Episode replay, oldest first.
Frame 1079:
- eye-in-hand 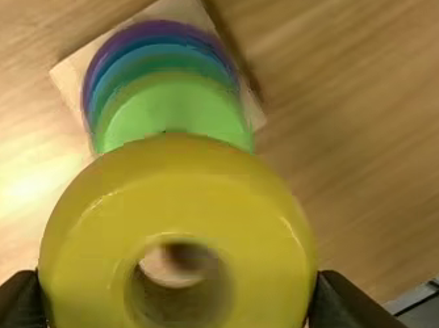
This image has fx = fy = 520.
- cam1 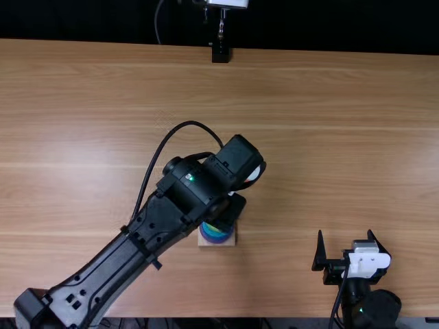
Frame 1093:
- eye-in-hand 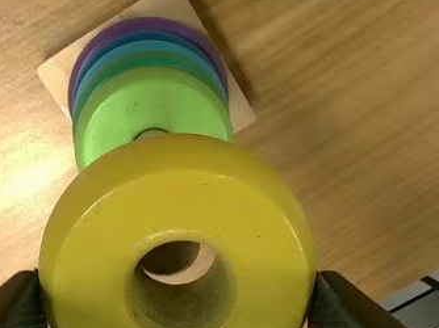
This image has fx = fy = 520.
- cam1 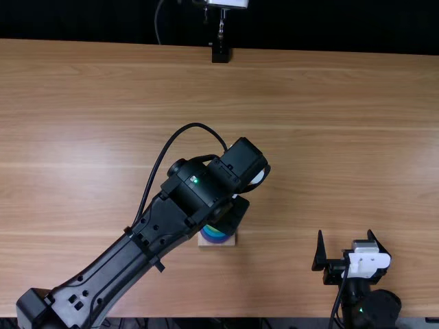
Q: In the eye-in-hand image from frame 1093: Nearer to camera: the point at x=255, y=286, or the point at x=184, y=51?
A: The point at x=255, y=286
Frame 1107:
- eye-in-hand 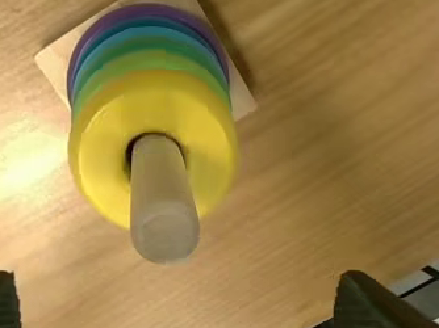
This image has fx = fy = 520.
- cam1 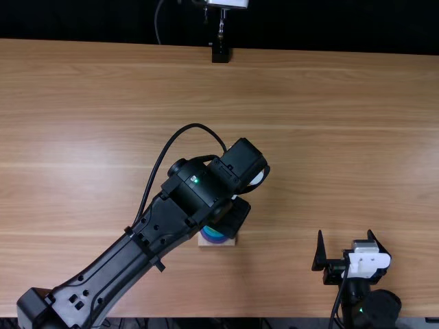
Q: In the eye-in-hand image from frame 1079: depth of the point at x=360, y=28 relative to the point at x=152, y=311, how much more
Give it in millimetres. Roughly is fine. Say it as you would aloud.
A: One hundred ninety-four millimetres
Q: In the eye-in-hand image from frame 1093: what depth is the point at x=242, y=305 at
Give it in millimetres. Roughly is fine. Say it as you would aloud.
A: Ninety-one millimetres
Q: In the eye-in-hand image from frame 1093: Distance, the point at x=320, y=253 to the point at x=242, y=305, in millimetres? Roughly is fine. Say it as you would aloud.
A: Two hundred forty-two millimetres
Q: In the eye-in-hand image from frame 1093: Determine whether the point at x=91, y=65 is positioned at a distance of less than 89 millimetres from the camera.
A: No
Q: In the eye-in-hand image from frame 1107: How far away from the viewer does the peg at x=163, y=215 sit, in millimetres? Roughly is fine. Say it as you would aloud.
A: One hundred thirteen millimetres
